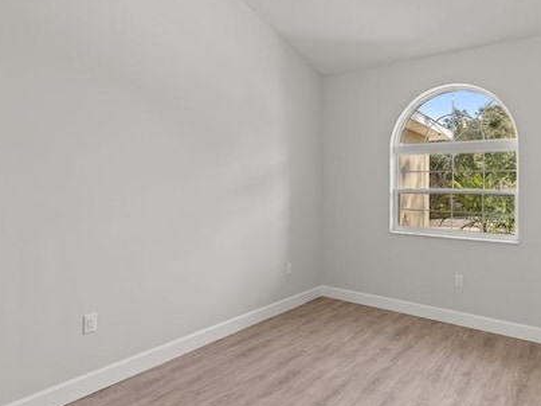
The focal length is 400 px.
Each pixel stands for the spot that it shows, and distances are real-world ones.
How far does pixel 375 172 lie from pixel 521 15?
73.6 inches

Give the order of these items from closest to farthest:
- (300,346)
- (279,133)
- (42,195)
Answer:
(42,195), (300,346), (279,133)

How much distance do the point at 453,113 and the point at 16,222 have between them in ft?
11.3

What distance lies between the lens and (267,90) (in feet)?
12.3

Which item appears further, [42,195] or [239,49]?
[239,49]

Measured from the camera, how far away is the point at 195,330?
10.6ft

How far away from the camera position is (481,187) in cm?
344

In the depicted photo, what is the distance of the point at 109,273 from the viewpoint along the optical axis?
271 cm

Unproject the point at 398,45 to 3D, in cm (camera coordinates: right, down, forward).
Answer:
(117, -144, 347)

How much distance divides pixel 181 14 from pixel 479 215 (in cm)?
303

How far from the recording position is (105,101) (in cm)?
263

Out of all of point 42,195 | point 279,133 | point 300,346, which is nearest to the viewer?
point 42,195

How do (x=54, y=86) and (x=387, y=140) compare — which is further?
(x=387, y=140)

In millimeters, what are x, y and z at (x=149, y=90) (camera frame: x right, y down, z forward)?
(-833, -791, 2861)

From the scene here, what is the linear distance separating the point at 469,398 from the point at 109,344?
2254mm

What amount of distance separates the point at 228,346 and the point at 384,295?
1.67 m

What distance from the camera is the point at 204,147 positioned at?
3.23 m

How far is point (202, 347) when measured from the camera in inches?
128

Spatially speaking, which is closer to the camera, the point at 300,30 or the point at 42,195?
the point at 42,195

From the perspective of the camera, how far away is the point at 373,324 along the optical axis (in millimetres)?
3584

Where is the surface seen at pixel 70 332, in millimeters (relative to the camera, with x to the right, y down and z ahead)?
(-1168, 759, 2548)

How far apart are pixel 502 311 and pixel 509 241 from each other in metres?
0.59

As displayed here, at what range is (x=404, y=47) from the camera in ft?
11.4
